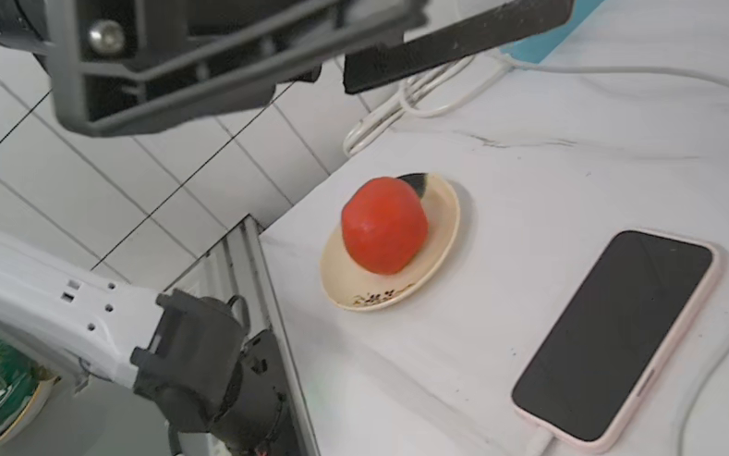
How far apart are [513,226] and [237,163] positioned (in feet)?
1.18

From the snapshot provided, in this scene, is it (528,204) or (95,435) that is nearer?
(528,204)

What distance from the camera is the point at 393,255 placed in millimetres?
559

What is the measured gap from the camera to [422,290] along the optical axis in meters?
0.56

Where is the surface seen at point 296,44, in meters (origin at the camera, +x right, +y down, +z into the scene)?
(-0.015, -0.034, 0.133)

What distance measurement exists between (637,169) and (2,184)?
64.1 cm

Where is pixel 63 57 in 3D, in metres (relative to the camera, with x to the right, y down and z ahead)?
(-0.067, -0.034, 0.138)

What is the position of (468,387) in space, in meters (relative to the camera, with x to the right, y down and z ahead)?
(0.078, 0.114, 0.467)

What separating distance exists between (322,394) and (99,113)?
1.416 ft

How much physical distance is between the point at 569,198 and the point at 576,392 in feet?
0.57

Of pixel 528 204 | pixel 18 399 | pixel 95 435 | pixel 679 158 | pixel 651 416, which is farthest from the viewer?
pixel 18 399

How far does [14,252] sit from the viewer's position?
1.446 feet

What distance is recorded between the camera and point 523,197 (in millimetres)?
562

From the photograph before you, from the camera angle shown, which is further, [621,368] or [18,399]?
[18,399]

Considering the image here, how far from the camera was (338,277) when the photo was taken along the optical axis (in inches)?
24.10

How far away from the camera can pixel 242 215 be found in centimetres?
79.4

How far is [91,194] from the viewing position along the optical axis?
71.9 centimetres

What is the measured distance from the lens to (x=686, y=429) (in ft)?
1.21

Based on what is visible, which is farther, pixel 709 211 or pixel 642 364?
pixel 709 211

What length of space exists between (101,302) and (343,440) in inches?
8.57

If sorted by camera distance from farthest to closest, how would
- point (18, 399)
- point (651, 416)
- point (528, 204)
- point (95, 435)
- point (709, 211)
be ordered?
point (18, 399), point (95, 435), point (528, 204), point (709, 211), point (651, 416)

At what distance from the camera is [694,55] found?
1.832ft

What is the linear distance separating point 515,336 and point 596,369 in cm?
7.3
